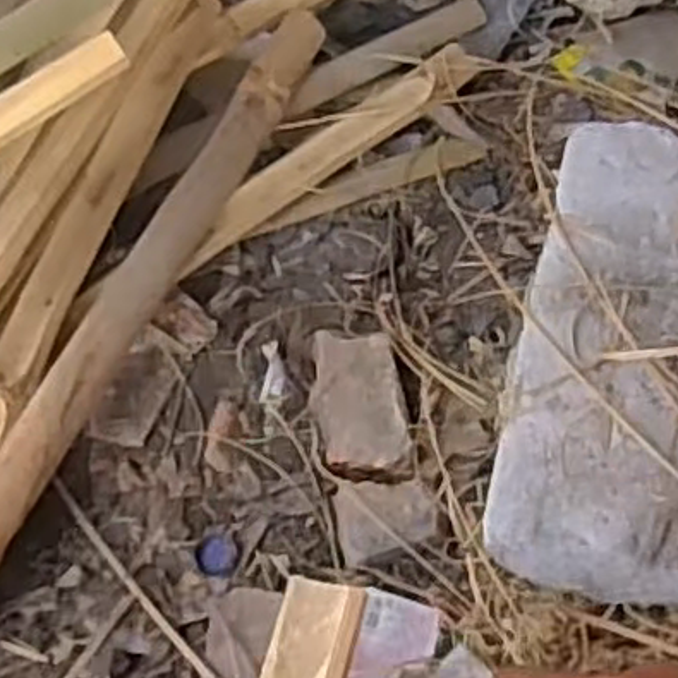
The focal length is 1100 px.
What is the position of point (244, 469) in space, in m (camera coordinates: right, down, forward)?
(-0.067, 0.094, 0.828)

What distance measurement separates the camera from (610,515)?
2.311ft

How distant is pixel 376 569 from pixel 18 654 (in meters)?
0.246

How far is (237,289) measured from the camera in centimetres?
91.7

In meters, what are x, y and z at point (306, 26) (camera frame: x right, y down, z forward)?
(-0.028, -0.274, 0.956)

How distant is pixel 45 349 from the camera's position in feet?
2.725

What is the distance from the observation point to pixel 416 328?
0.875 metres

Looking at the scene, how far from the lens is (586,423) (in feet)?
2.408

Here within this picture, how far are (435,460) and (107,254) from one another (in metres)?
0.294

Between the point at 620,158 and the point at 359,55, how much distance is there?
0.926 feet

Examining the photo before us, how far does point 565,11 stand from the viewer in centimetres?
101.8

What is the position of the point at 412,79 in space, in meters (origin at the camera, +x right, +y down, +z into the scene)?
(0.066, -0.229, 0.958)

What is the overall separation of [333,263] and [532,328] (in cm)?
21.2

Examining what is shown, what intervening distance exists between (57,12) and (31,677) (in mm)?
452

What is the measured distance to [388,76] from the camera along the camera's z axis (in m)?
0.986

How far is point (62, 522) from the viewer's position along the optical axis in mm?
837

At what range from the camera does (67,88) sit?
74.2 cm
